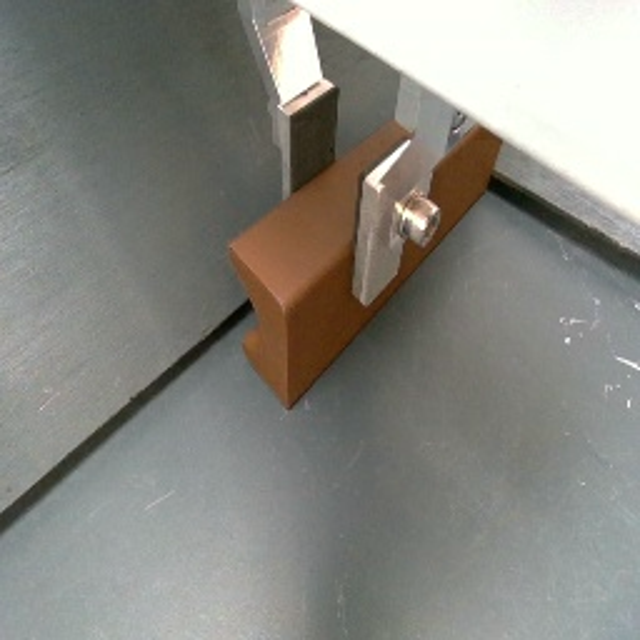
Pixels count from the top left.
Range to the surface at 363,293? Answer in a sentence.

That's 13.9 centimetres.

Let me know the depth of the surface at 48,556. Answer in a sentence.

The camera is 12.6 centimetres from the surface at 48,556.

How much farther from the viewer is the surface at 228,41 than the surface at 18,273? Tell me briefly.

Close to 3.9 centimetres.

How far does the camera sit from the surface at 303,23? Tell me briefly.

13.1 centimetres.

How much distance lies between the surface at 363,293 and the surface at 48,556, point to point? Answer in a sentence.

That's roughly 12.4 centimetres.

